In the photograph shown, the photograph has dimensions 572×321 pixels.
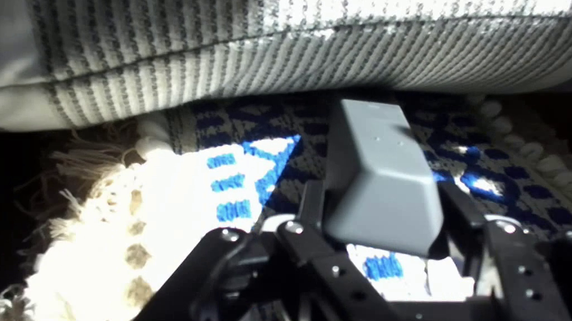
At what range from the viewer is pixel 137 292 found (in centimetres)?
16.7

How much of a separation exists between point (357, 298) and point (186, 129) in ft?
0.643

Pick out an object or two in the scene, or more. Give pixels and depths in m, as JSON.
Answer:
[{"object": "remote", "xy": [388, 179], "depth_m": 0.146}, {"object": "grey pillow", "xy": [221, 68], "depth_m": 0.203}]

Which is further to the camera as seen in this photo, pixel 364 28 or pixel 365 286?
pixel 364 28

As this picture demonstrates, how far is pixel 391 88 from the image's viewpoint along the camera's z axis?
280mm

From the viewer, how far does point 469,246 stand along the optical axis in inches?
5.24

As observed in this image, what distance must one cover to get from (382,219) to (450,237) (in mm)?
27

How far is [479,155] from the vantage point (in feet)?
0.956

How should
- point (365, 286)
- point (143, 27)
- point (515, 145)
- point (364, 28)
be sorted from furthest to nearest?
point (515, 145)
point (364, 28)
point (143, 27)
point (365, 286)

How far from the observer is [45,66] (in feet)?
0.559

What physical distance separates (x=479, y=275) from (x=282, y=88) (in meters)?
0.159

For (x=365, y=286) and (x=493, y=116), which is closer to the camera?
(x=365, y=286)

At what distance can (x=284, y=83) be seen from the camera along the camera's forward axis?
0.780ft

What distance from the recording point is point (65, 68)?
17.3 cm

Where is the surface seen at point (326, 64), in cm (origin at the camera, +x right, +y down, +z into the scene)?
(2.2, -5.3, 22.4)

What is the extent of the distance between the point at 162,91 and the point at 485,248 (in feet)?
0.510

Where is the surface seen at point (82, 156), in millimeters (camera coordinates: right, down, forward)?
(-113, -2, 233)

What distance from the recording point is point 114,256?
0.184 m
